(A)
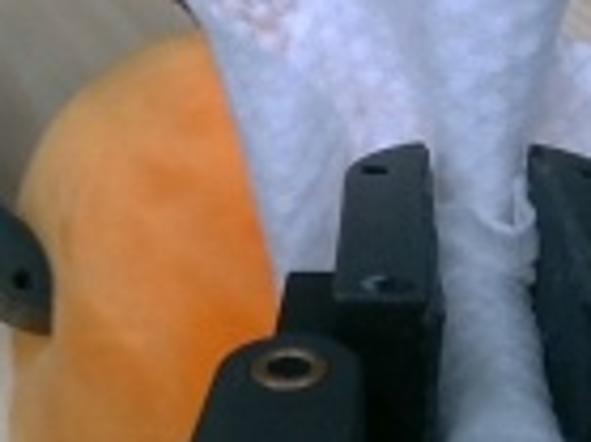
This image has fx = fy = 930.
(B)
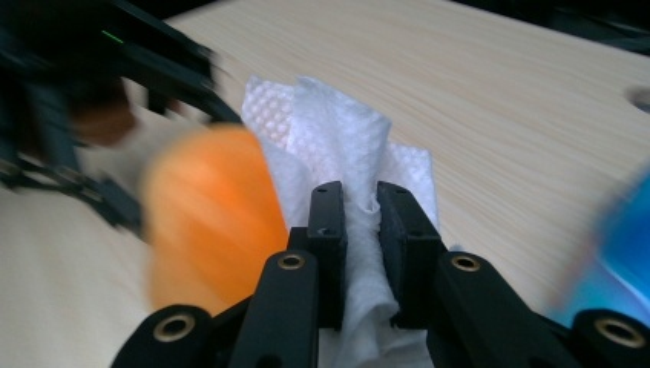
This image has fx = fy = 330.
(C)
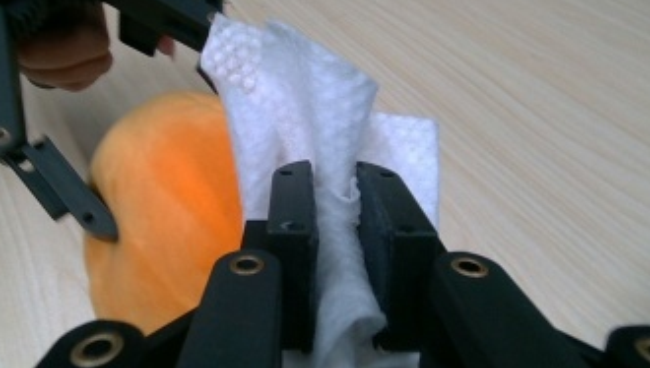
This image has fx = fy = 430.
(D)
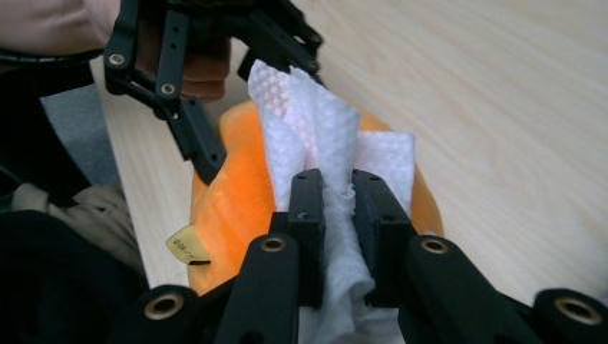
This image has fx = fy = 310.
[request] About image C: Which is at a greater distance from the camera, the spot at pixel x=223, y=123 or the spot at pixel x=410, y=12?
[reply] spot at pixel x=410, y=12
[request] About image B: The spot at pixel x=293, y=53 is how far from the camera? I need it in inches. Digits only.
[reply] 16.2
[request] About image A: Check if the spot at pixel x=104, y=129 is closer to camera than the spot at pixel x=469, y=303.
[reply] nope
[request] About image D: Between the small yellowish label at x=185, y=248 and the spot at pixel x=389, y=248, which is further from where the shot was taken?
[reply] small yellowish label at x=185, y=248
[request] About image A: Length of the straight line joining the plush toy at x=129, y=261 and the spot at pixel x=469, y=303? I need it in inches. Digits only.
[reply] 1.8
